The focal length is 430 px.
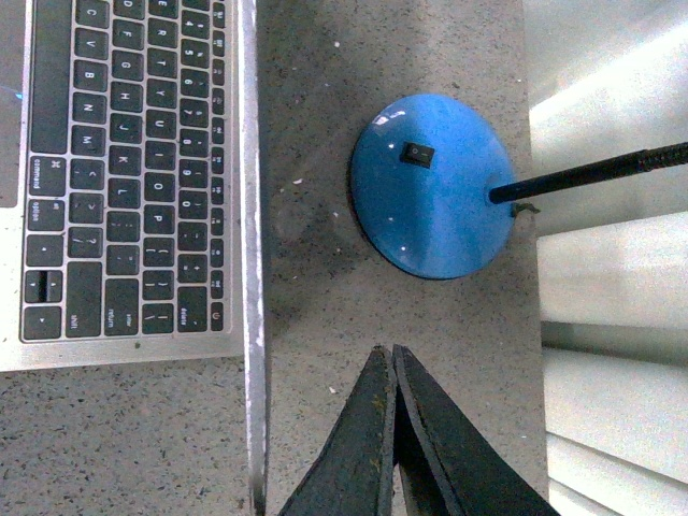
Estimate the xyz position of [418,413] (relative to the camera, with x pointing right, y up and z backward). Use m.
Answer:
(0.013, -0.027, -0.077)

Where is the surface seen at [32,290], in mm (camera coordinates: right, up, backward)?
(-164, -14, -222)

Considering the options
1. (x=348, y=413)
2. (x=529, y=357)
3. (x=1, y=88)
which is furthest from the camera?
(x=529, y=357)

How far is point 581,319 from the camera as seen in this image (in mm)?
335

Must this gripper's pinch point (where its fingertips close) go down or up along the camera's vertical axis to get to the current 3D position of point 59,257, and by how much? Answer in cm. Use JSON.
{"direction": "up", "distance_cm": 2.6}

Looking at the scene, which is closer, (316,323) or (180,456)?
(180,456)

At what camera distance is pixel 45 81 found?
9.06 inches

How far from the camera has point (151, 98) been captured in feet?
0.82

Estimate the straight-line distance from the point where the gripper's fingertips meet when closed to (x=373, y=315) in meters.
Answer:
0.20

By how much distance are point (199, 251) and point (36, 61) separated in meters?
0.13

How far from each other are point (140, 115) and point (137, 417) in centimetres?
17.4

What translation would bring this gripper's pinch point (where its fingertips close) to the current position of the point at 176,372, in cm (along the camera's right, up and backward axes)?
(-10.7, -4.2, -15.1)

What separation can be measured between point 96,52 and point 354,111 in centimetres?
16.4

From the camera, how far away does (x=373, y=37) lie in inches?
12.66

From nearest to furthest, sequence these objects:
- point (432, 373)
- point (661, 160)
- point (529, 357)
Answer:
point (661, 160)
point (432, 373)
point (529, 357)

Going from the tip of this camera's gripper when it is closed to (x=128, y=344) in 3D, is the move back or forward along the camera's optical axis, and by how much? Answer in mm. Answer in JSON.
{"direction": "forward", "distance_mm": 136}

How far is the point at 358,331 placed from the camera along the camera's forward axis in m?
0.30

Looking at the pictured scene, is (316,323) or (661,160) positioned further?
(316,323)

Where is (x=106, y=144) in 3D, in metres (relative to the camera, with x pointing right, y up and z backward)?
(-0.134, 0.067, -0.240)

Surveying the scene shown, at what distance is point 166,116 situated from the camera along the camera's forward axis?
0.831 ft

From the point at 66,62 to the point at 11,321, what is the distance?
0.470 ft

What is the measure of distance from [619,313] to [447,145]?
170mm

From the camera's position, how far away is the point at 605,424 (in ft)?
0.98

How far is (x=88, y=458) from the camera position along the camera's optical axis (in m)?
0.23

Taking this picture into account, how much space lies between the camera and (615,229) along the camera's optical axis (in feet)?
1.00

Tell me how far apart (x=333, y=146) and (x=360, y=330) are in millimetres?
130
